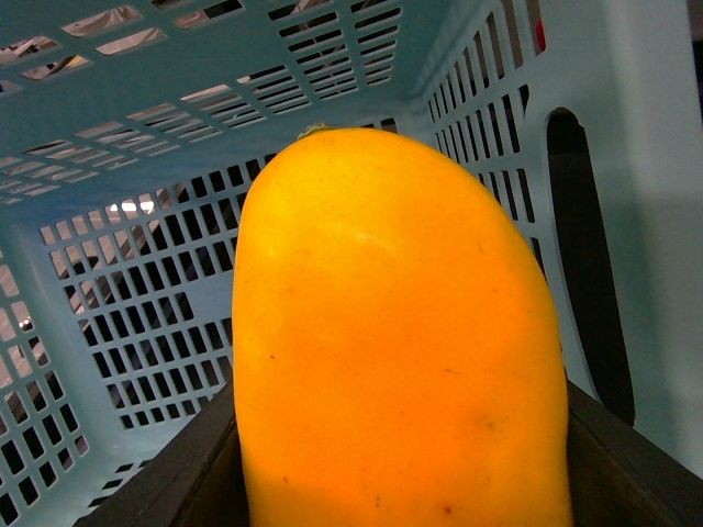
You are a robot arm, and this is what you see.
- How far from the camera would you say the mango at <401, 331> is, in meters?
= 0.066
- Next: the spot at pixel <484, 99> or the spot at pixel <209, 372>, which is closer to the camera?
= spot at pixel <484, 99>
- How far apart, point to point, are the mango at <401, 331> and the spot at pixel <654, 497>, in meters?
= 0.042
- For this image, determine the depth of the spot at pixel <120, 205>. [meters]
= 0.303
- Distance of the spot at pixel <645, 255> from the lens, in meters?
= 0.109
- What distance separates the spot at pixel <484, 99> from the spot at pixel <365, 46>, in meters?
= 0.057
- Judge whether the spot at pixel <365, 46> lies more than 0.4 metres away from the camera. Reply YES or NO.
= NO.
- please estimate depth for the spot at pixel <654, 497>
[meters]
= 0.061
